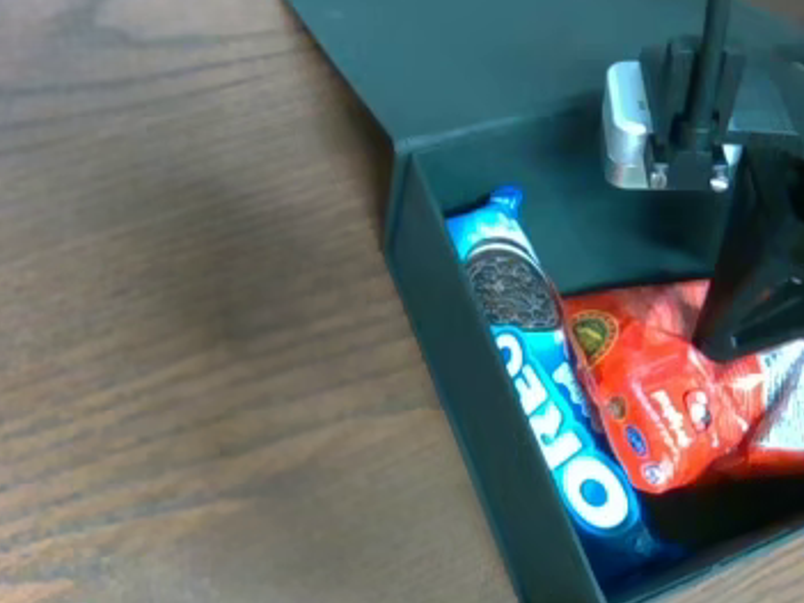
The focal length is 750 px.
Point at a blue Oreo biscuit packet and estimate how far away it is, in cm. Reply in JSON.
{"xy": [514, 290], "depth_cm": 30.7}
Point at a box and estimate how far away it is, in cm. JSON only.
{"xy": [473, 51], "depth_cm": 32.1}
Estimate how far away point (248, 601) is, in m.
0.297
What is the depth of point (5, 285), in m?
0.317
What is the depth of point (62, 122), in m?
0.344
